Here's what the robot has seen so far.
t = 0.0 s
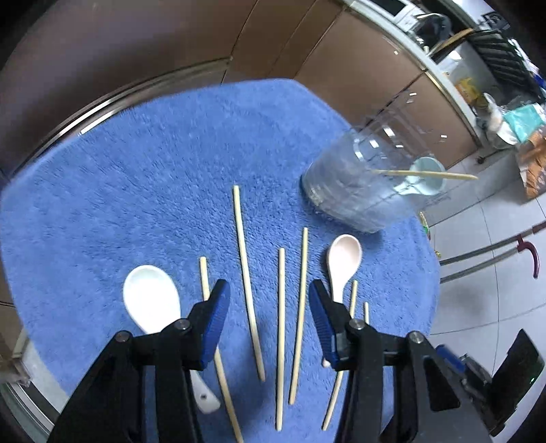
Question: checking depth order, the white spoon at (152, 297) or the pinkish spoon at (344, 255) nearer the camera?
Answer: the white spoon

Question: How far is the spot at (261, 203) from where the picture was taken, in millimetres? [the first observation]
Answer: 223mm

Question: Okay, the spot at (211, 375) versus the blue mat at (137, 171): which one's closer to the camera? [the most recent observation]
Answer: the spot at (211, 375)

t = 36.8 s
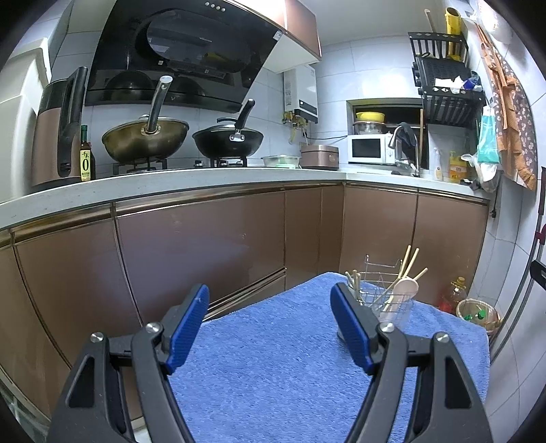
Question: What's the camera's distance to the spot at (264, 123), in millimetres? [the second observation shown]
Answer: 1377mm

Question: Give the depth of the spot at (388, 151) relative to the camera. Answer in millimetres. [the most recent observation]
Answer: 1352mm

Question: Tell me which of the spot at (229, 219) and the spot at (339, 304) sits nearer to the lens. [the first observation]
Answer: the spot at (339, 304)

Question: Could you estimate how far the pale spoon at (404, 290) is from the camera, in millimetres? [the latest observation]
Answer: 307mm

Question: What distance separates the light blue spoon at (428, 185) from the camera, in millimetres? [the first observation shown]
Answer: 174mm

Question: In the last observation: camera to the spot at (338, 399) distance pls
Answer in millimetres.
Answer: 239mm

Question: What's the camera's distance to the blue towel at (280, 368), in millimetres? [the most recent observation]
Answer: 316mm

